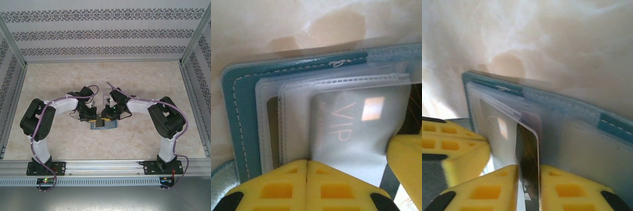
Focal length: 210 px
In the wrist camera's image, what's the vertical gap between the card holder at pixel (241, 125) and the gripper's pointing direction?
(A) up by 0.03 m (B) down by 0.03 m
A
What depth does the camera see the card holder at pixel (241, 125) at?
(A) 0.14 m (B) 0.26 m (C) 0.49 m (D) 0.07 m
D
